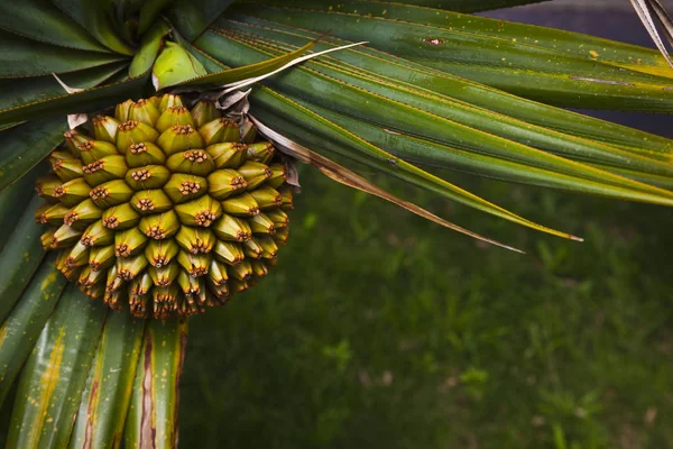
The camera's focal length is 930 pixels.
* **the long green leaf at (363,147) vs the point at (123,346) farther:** The point at (123,346)
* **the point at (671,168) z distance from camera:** 651 millimetres
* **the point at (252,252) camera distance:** 688 millimetres
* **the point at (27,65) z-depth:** 681 millimetres
